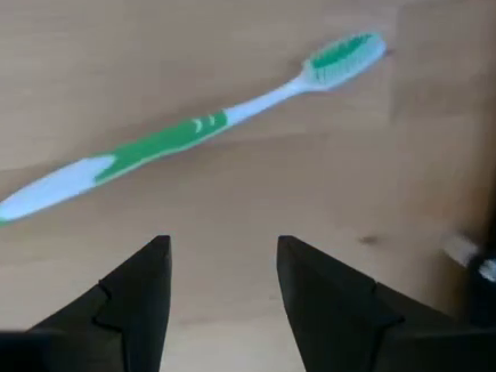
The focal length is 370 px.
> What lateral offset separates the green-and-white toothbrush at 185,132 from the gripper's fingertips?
Left 0.015m.
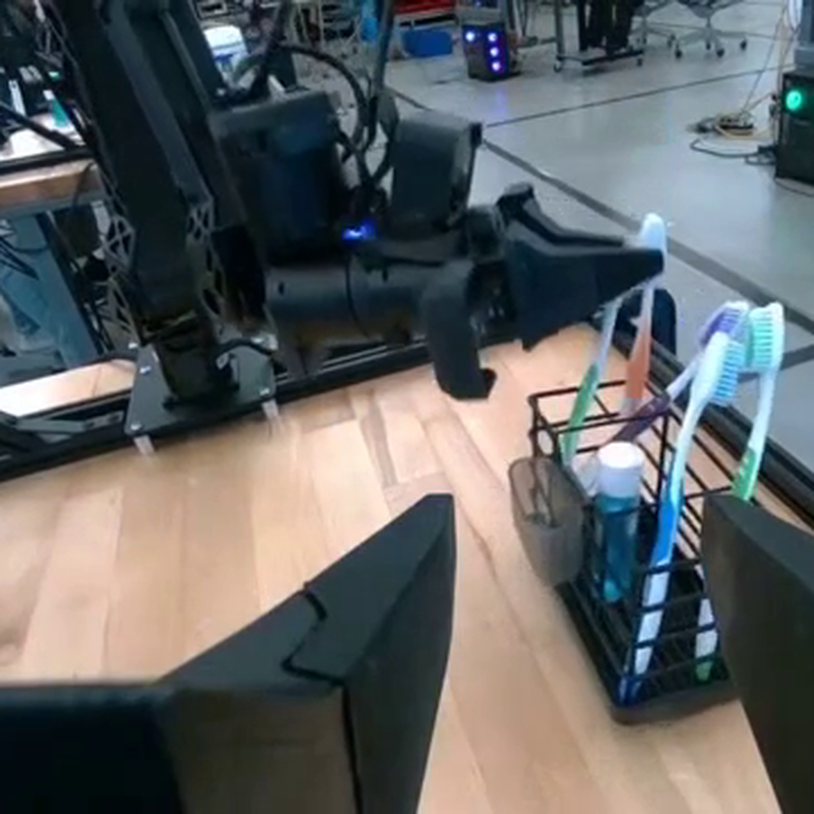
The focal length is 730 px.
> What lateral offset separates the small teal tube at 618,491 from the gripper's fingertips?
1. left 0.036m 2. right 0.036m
2.
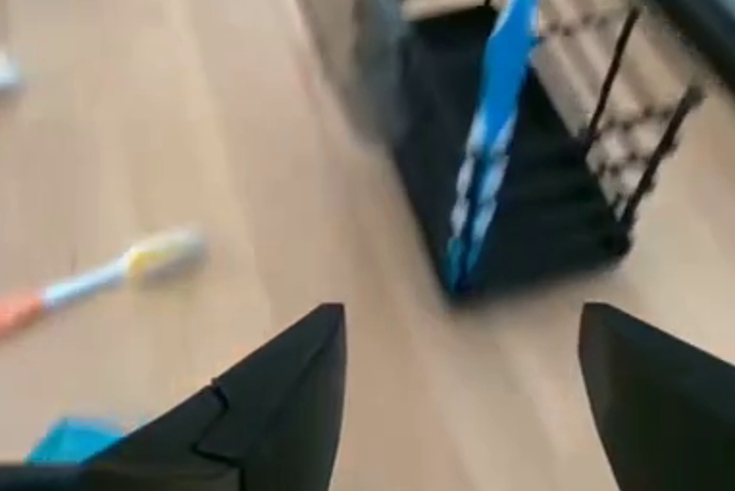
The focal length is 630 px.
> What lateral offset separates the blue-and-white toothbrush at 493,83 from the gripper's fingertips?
Right 0.013m.
